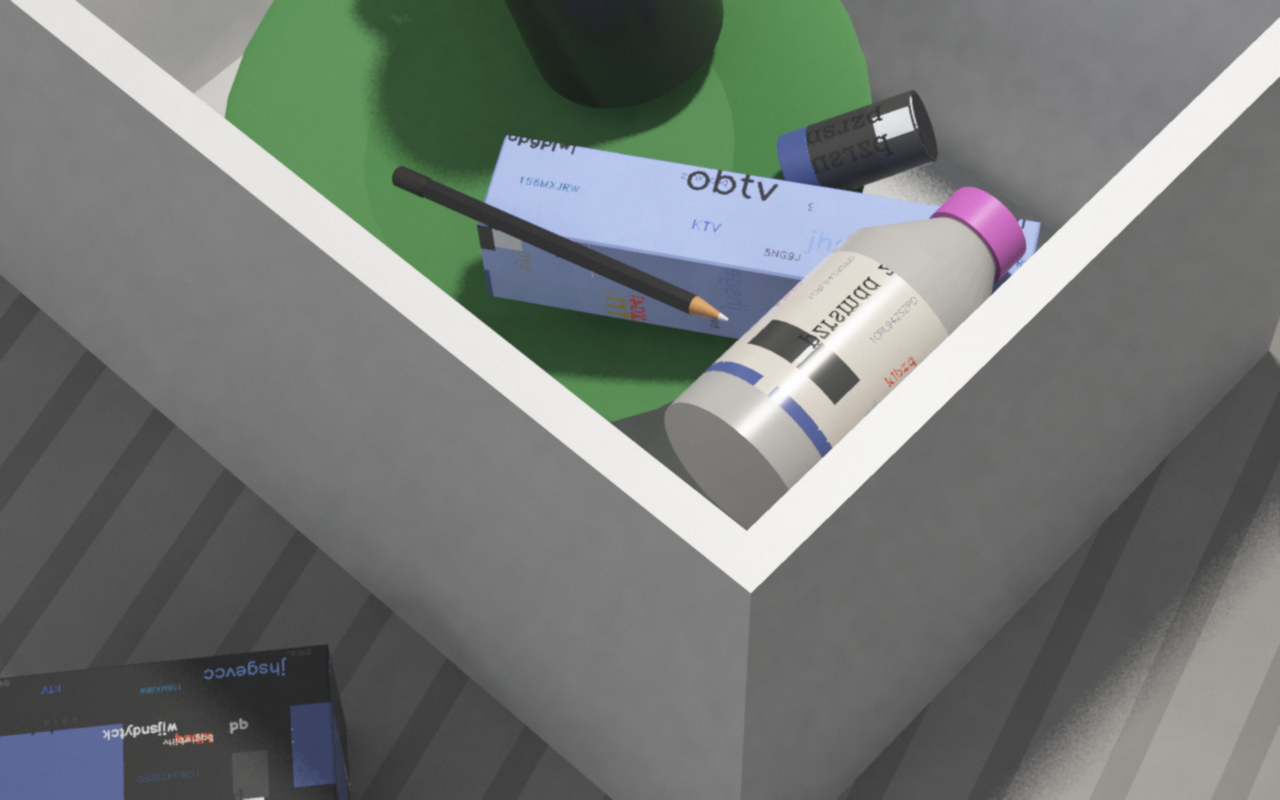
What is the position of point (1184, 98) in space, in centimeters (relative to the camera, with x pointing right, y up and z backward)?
(18.7, 10.4, -96.5)

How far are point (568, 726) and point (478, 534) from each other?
0.095 meters

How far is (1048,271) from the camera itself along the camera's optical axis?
80.5 centimetres

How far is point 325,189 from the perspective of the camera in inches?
39.93

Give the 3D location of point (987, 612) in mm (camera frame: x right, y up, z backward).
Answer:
(119, -73, -962)

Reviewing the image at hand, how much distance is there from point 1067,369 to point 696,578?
0.155 meters

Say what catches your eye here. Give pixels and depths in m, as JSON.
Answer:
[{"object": "bottle", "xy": [837, 349], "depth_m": 0.847}]

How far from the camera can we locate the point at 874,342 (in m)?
0.851

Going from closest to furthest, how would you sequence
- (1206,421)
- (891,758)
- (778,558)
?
(778,558) < (891,758) < (1206,421)

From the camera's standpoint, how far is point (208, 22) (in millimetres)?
1096

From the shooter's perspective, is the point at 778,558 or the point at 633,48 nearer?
the point at 778,558

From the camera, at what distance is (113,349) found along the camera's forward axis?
103.2 centimetres

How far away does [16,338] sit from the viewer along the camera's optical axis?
1060 millimetres

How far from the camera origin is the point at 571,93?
1.006 metres

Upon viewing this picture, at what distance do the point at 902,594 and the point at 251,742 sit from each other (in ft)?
0.705

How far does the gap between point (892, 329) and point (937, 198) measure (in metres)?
0.243

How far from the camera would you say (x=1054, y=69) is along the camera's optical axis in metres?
1.008

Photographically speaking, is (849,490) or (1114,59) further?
(1114,59)
